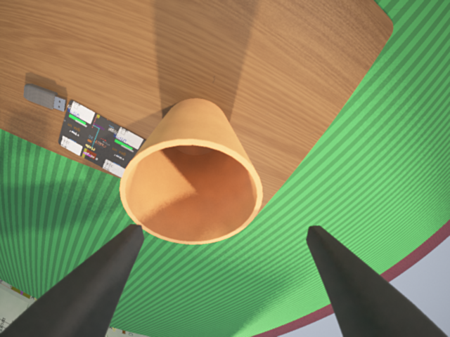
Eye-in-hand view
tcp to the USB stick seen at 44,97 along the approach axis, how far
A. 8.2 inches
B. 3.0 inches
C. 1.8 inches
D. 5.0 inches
B. 3.0 inches

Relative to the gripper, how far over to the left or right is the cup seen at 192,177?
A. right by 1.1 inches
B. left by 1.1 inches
B. left by 1.1 inches

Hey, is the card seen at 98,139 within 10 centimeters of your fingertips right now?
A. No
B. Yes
A. No

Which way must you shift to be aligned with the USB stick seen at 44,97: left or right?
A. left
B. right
A. left

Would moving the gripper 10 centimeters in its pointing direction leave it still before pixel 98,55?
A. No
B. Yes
A. No

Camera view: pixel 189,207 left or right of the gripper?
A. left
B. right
A. left

